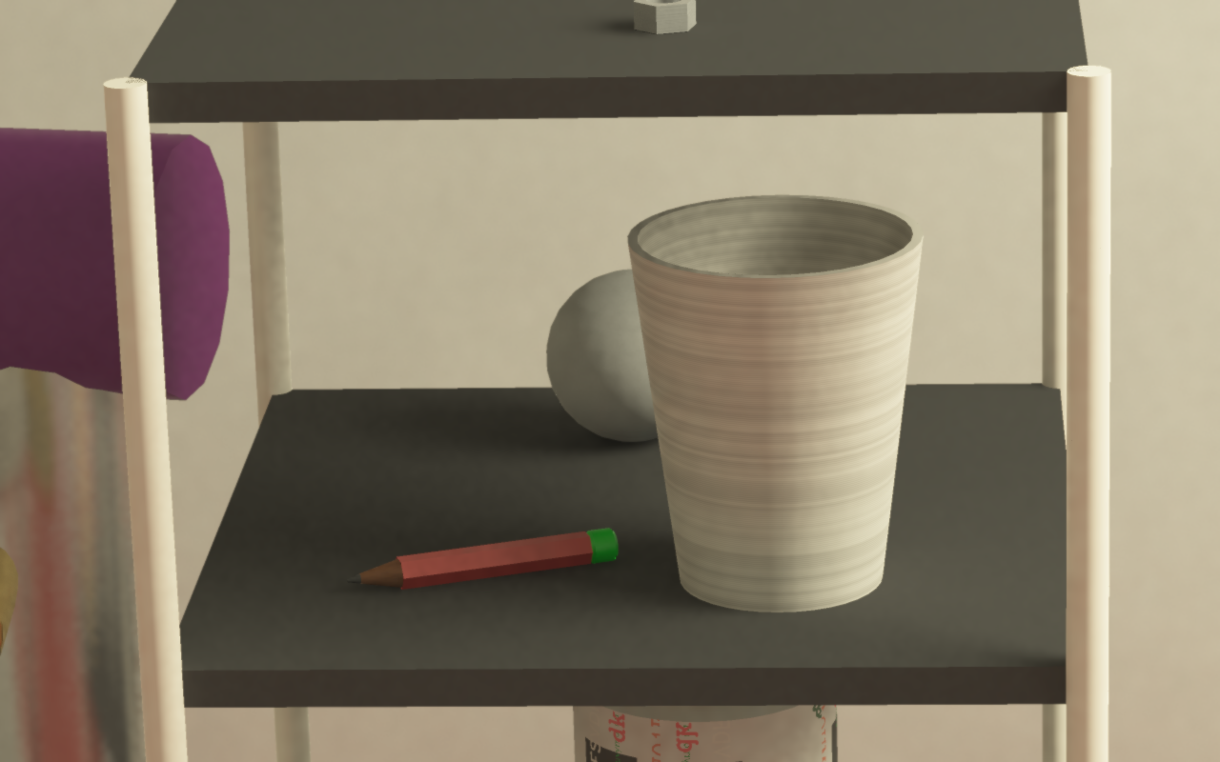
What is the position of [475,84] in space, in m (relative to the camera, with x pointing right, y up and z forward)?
(-0.038, 0.083, 1.335)

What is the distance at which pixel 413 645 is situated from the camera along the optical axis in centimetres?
140.9

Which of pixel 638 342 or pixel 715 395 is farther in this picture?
pixel 638 342

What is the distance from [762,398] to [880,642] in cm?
7.9

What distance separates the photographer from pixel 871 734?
2.179m

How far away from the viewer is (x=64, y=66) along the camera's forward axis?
2.151 metres

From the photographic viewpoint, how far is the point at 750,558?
1420mm

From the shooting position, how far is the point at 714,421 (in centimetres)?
140.6

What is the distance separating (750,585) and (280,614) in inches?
5.57

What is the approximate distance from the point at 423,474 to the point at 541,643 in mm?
160

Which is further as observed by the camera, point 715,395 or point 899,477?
point 899,477

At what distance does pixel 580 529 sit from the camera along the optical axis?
1501 millimetres

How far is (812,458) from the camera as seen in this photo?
55.35 inches

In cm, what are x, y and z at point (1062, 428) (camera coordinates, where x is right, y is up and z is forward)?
(14.9, -1.6, 158.2)

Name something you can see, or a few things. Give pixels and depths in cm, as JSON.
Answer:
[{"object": "pencil", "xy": [494, 560], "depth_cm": 145.7}, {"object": "nut", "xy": [664, 16], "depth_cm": 137.5}]

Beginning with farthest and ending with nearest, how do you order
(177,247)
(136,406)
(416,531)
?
(177,247)
(416,531)
(136,406)

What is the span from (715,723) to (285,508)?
15.9cm

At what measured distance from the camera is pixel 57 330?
5.391 feet
